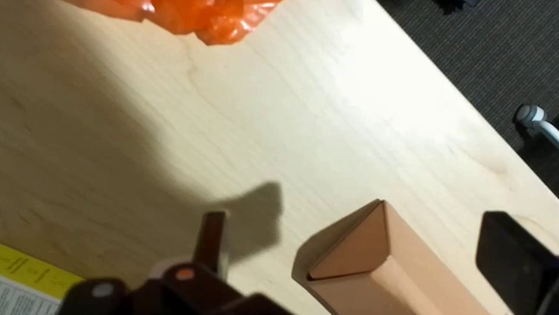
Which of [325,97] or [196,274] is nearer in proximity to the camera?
[196,274]

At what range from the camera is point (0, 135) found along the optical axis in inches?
10.21

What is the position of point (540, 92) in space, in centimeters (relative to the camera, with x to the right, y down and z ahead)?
(60.5, -14.8, 110.2)

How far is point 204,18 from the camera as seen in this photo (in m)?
0.26

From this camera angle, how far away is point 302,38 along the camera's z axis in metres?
0.27

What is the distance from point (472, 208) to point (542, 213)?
0.05m

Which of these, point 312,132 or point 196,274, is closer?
point 196,274

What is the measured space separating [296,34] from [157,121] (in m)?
0.09

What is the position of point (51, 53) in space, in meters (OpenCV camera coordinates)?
(-0.126, -0.057, 0.257)

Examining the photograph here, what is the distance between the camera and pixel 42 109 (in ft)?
0.85

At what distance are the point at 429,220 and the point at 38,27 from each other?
0.26 metres

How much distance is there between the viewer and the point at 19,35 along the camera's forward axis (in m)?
0.25

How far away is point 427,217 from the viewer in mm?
296

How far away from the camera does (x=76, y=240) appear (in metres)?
0.27

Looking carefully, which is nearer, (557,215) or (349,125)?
(349,125)

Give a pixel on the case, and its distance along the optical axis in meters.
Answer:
(393, 291), 0.239 meters

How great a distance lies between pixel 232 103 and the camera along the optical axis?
0.893 feet

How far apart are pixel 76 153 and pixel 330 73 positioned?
15.5cm
